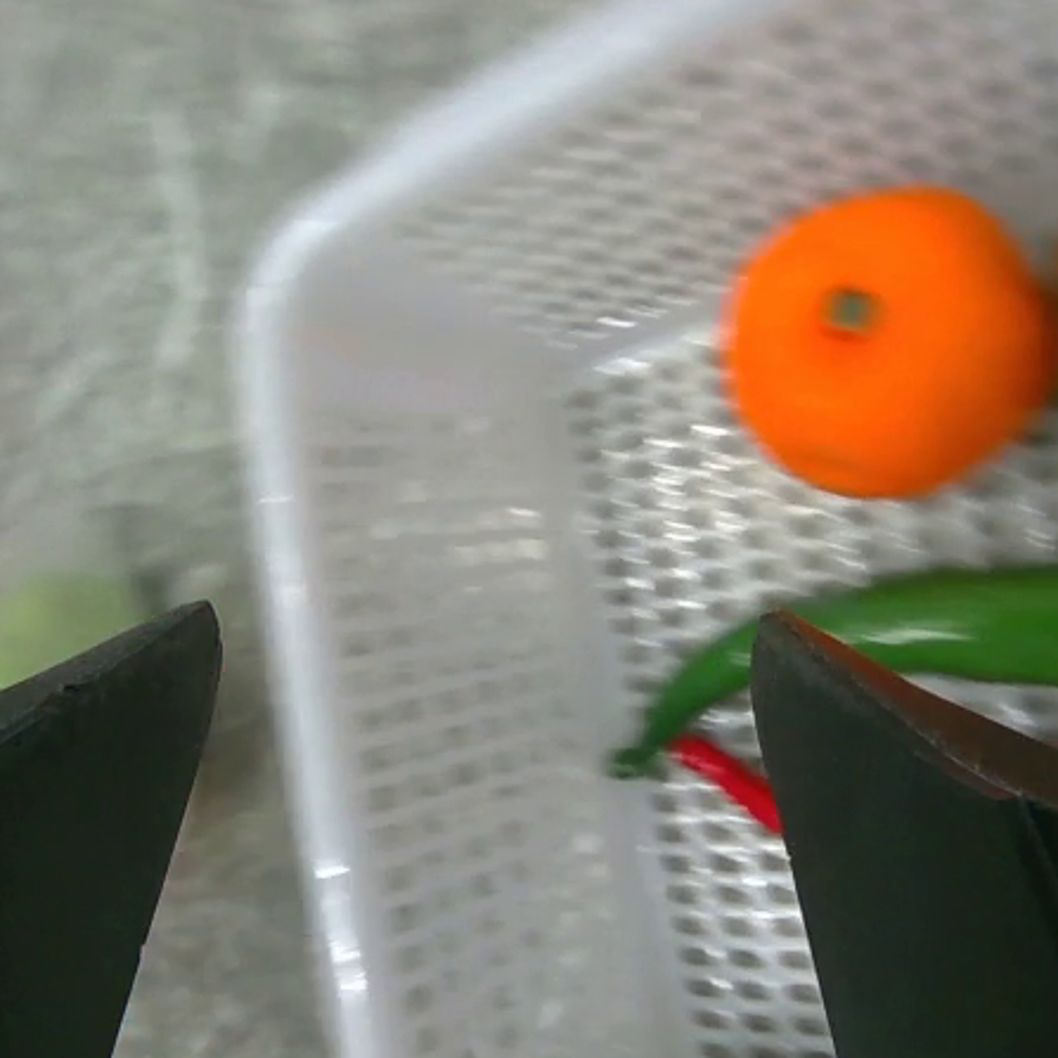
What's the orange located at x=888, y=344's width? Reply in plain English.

It measures about 7.0 centimeters.

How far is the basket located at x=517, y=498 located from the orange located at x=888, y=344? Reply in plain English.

~13.1 centimeters

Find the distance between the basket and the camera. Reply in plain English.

About 30.2 centimeters from the camera.

